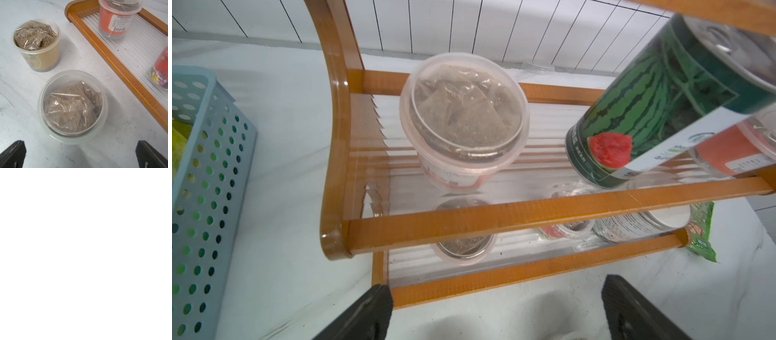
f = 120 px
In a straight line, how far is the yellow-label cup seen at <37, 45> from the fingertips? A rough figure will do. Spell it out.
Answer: fifteen centimetres
